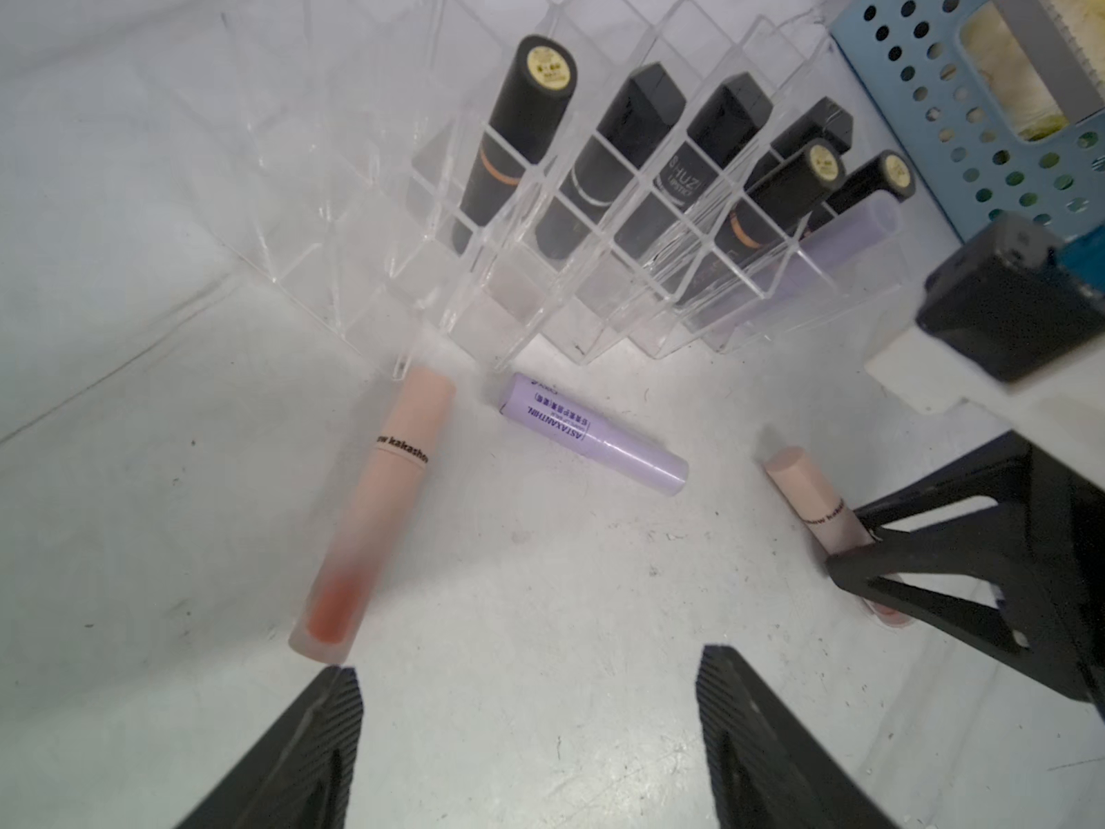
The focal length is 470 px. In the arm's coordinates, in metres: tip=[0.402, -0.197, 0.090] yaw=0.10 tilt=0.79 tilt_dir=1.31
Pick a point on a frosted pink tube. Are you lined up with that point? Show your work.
Frosted pink tube: at (376, 516)
Going straight down, the gripper lands at: (433, 627)
Gap right in the image ~ -0.022 m
Gap up in the image ~ 0.033 m
Image right, in the arm's axes = (cos(yaw), sin(yaw)) = (cos(0.10), sin(0.10)) = (0.995, 0.100)
Image up, in the arm's axes = (-sin(yaw), cos(yaw)) = (-0.100, 0.995)
Move = gap right * image right + gap up * image up = -0.022 * (0.995, 0.100) + 0.033 * (-0.100, 0.995) = (-0.025, 0.031) m
Goal = tip + move = (0.402, -0.197) + (-0.025, 0.031) = (0.377, -0.166) m
Length of the move = sqrt((-0.025)**2 + 0.031**2) = 0.040 m
Lined up (within 0.02 m)? 0.040 >= 0.02, so no
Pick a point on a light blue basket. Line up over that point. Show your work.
Light blue basket: at (987, 174)
Going straight down, the gripper lands at: (433, 627)
Gap right in the image ~ 0.327 m
Gap up in the image ~ 0.234 m
Image right, in the arm's axes = (cos(yaw), sin(yaw)) = (cos(0.10), sin(0.10)) = (0.995, 0.100)
Image up, in the arm's axes = (-sin(yaw), cos(yaw)) = (-0.100, 0.995)
Move = gap right * image right + gap up * image up = 0.327 * (0.995, 0.100) + 0.234 * (-0.100, 0.995) = (0.302, 0.266) m
Goal = tip + move = (0.402, -0.197) + (0.302, 0.266) = (0.704, 0.069) m
Length of the move = sqrt(0.302**2 + 0.266**2) = 0.402 m
Lined up before moving (within 0.02 m)? 0.402 >= 0.02, so no
